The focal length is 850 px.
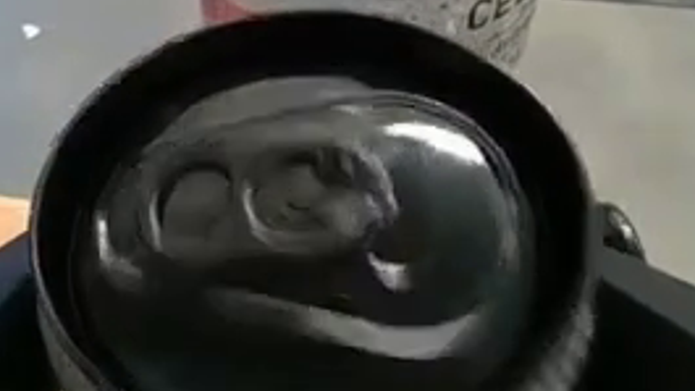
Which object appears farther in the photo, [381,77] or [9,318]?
[381,77]

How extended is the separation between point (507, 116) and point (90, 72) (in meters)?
1.67

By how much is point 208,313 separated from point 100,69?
5.497ft

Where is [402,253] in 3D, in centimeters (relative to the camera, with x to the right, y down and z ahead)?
(0.5, 0.5, 8.4)

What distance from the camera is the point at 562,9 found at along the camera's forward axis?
180.2 centimetres

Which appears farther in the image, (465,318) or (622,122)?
(622,122)

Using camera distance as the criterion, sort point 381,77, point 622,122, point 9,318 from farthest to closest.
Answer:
point 622,122
point 381,77
point 9,318

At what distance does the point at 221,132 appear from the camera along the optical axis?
91 millimetres

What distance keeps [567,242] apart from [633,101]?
1.66 m

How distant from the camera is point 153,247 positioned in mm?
84

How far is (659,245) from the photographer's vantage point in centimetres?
147.3

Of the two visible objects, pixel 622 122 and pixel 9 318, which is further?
pixel 622 122

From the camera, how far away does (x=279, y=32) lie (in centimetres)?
9.9

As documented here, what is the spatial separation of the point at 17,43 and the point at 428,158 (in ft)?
5.87

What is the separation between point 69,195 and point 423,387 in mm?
42

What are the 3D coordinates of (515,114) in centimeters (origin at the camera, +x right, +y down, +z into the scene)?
(1.8, -0.9, 9.5)

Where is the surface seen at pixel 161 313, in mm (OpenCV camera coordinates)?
(-18, 11, 82)

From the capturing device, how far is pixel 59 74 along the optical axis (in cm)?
165.5

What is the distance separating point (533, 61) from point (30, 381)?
169.6 centimetres

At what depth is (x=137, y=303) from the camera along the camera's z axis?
0.08 metres

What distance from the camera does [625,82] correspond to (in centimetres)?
168.6

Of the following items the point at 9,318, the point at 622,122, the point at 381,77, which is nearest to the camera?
the point at 9,318

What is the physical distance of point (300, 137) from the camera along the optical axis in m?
0.09
